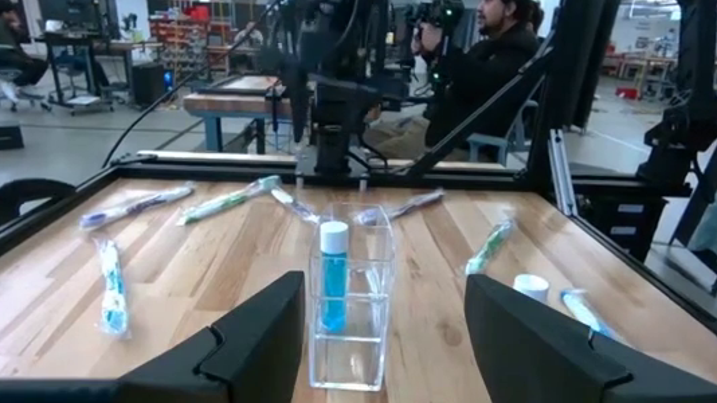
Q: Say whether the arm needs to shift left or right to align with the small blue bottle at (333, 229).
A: left
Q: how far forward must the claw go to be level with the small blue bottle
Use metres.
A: approximately 0.238 m
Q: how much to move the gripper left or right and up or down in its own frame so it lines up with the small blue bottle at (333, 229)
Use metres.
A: 0.024 m to the left, 0.070 m down
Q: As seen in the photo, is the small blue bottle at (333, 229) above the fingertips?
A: yes
